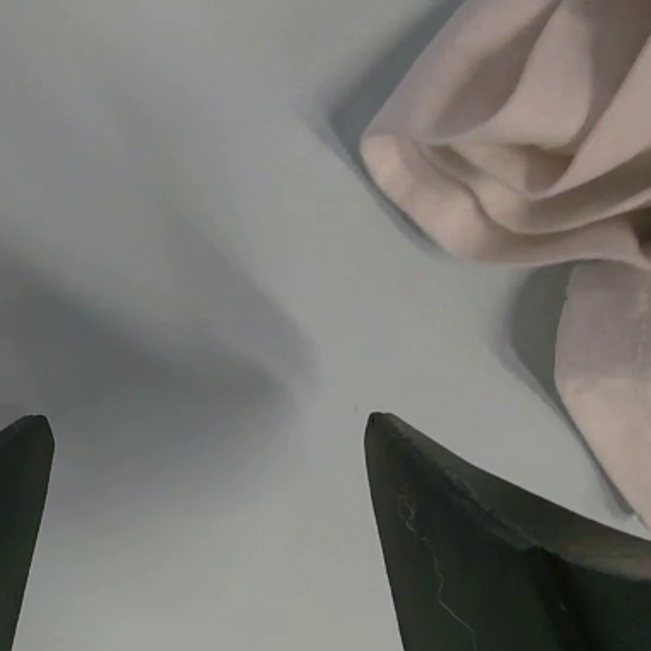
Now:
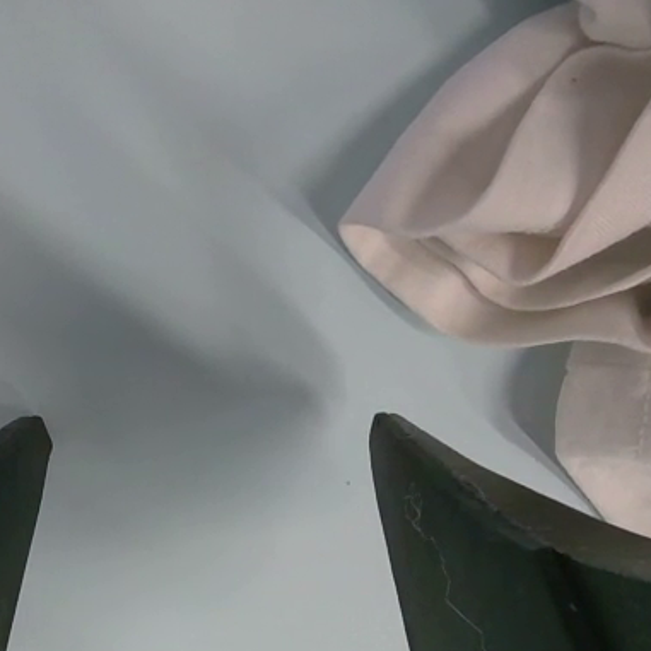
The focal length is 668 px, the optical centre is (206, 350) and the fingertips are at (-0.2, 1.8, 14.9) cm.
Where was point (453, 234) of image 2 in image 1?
[473, 148]
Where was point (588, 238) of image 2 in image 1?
[599, 155]
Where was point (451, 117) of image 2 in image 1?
[473, 32]
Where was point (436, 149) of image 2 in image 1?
[459, 63]
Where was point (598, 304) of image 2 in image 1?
[602, 227]
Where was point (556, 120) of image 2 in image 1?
[571, 38]
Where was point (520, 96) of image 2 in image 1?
[537, 15]
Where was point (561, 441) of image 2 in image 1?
[561, 362]
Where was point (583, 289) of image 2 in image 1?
[588, 211]
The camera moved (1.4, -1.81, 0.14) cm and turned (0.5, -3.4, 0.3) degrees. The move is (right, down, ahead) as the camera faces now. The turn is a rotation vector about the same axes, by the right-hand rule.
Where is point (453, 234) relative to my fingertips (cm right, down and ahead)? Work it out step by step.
In image 1: (473, 148)
Lens distortion: small
Corrected for the turn = (473, 148) rotated by (-0.5, 3.4, -0.3) degrees = (518, 148)
Disparity in y = 148 − 234 = -86 px
Pixels from centre = 148 − 350 = -202 px
Depth = (focal length × move down − pixels from centre × move ahead) ÷ disparity = (668 × (-1.81) − (-202) × 0.14) ÷ (-86) = (-1209.08 − (-28.28)) ÷ (-86) = -1180.8 ÷ (-86) = 13.7 cm
Right of the camera = (x − centre x) × depth ÷ focal length = (453 − 206) × 13.7 ÷ 668 = 5.1 cm
Down from the camera = (y − centre y) × depth ÷ focal length = (234 − 350) × 13.7 ÷ 668 = -2.4 cm
From the fingertips = (right, down, depth) − fingertips = (5.1, -2.4, 13.7) − (-0.2, 1.8, 14.9) = (5.3, -4.2, -1.2) cm
Would the fingertips close on that exact spot? no
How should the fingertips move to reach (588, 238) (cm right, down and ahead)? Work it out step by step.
In image 1: (599, 155)
Lens distortion: small
Corrected for the turn = (599, 155) rotated by (-0.5, 3.4, -0.3) degrees = (652, 152)
Disparity in y = 152 − 238 = -86 px
Pixels from centre = 152 − 350 = -198 px
Depth = (focal length × move down − pixels from centre × move ahead) ÷ disparity = (668 × (-1.81) − (-198) × 0.14) ÷ (-86) = (-1209.08 − (-27.72)) ÷ (-86) = -1181.36 ÷ (-86) = 13.7 cm
Right of the camera ≈ 8.0 cm
Down from the camera ≈ -2.3 cm
From the fingertips = (right, down, depth) − fingertips = (8.0, -2.3, 13.7) − (-0.2, 1.8, 14.9) = (8.2, -4.1, -1.2) cm
Would the fingertips close on that exact spot? no
